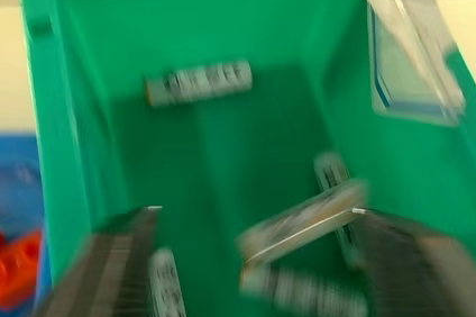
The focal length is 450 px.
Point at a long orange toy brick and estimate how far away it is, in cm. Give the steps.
Position in the image: (7, 273)
Opposite edges: (3, 248), (28, 298)
Apparent size = √((28 - 3)² + (298 - 248)²) = 56 px
Physical size ≈ 2.1 cm
Depth = focal length × physical size / apparent size = 450 × 2.1 / 56 = 16.9 cm
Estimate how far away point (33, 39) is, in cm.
12.3
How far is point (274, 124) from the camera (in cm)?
20.3
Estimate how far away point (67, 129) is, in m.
0.113
